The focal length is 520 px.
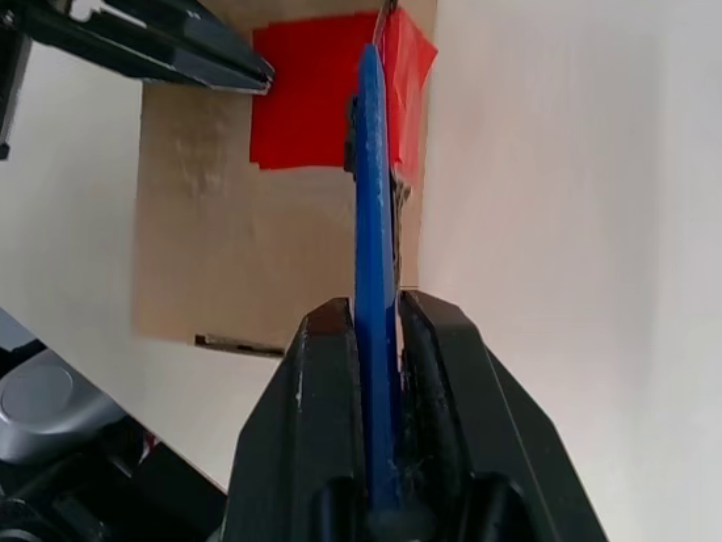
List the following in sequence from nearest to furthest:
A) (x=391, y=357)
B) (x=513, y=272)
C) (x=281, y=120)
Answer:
(x=391, y=357), (x=281, y=120), (x=513, y=272)

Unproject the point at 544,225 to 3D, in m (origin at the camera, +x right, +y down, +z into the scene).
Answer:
(0.072, -0.018, 0.206)

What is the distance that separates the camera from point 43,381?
36.7 centimetres

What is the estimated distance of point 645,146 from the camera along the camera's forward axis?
0.196m

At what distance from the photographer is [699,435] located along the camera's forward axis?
19.5 cm

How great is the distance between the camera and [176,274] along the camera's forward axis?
169 millimetres

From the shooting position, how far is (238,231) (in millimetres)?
165

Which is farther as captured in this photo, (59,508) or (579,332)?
(59,508)

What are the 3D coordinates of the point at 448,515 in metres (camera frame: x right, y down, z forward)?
(0.010, 0.028, 0.060)

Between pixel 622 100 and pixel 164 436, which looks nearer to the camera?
pixel 622 100

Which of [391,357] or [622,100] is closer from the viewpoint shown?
[391,357]

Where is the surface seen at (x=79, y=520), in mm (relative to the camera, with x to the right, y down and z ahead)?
(-173, 153, 313)

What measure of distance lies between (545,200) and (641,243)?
39 millimetres

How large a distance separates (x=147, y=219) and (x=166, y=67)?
1.93 inches

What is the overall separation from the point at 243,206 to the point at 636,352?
0.155 metres

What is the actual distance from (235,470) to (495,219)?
0.170 metres

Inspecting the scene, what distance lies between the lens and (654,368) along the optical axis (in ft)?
0.651

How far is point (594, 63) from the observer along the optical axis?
19.9cm

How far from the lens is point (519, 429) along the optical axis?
0.208 ft

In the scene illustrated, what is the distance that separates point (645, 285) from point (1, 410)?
40.1 centimetres

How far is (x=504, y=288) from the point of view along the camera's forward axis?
0.692 ft

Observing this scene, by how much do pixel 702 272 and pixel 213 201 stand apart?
0.582 feet

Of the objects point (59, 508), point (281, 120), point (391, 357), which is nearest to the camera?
point (391, 357)
